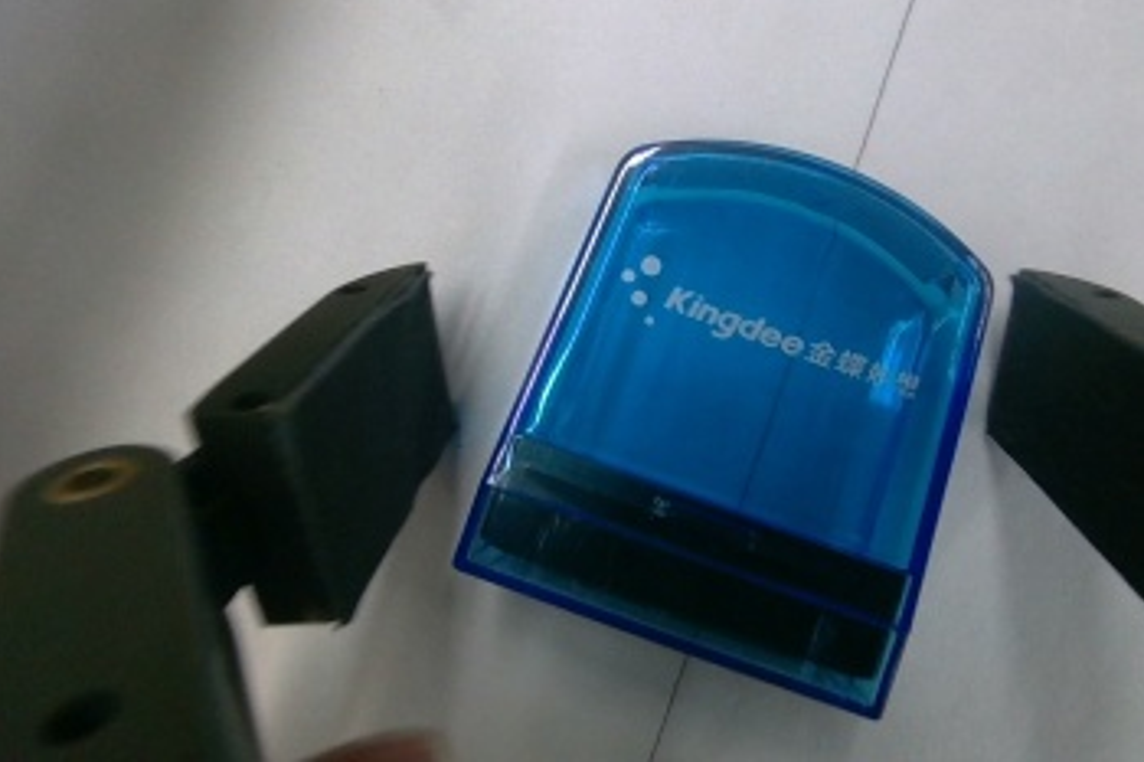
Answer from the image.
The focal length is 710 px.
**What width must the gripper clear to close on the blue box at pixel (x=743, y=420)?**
4.8cm

